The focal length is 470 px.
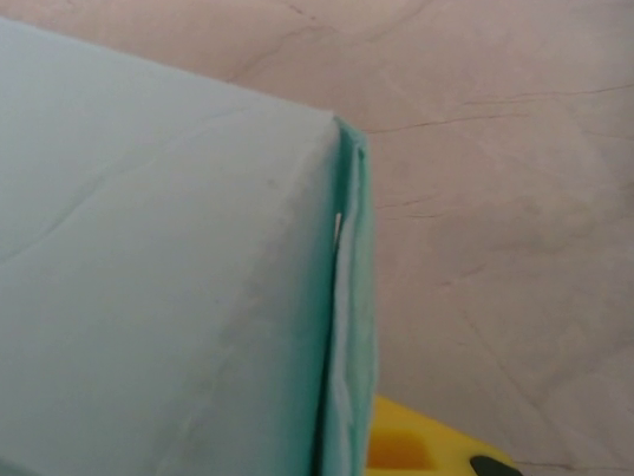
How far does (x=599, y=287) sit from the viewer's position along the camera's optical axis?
138 millimetres

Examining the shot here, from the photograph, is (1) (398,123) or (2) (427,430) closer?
(2) (427,430)

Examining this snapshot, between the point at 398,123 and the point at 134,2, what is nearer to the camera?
the point at 398,123

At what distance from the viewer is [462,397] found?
138 mm

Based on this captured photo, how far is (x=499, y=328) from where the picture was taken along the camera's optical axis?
14.1cm

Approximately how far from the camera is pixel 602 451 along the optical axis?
0.124 meters

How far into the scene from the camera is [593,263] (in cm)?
14.0

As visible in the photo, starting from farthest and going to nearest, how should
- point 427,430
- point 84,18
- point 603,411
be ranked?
point 84,18 > point 603,411 > point 427,430

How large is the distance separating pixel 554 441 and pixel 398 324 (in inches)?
2.05

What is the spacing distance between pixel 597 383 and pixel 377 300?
0.065 meters

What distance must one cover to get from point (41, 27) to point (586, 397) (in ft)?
1.044

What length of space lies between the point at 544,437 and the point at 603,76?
0.119 m

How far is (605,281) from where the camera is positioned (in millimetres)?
138

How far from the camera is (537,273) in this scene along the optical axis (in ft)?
0.472

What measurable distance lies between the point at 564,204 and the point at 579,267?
0.068 ft

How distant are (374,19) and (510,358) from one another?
0.144m

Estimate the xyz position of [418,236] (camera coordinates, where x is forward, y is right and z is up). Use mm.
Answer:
(158, 34, 0)

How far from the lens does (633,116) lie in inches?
5.99

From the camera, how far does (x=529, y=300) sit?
0.466ft

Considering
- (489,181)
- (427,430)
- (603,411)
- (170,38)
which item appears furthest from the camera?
(170,38)

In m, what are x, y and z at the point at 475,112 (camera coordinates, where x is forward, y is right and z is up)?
(0.168, 0.057, 0.045)

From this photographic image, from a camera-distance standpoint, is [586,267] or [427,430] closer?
[427,430]

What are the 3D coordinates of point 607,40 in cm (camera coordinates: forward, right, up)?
(16.3, 10.1, 6.9)
